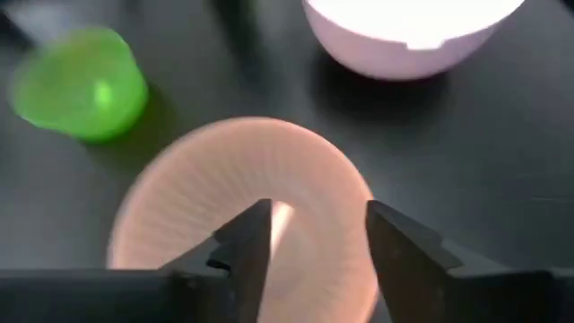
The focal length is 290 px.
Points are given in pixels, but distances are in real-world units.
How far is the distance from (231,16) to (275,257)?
33.6 cm

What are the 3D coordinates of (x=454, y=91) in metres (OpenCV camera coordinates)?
(0.180, -0.078, 0.312)

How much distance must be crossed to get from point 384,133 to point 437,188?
74 millimetres

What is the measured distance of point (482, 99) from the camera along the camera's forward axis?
0.304 metres

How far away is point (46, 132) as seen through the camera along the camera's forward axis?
1.172ft

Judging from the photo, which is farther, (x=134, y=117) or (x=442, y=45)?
(x=134, y=117)

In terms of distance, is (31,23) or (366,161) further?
(31,23)

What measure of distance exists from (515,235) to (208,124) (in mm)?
316

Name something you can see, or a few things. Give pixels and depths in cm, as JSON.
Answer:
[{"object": "pink bowl", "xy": [215, 184], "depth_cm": 25.8}]

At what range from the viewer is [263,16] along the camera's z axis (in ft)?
1.313

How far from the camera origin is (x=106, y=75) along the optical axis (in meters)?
0.348

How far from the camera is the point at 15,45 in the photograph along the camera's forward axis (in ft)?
1.438

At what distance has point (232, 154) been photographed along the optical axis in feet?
0.845

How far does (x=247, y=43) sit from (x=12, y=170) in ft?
1.048

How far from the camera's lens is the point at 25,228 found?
0.991 ft

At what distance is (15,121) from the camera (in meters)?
0.372

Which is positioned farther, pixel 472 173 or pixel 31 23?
pixel 31 23

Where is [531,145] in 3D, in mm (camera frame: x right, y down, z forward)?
(233, -16, 275)
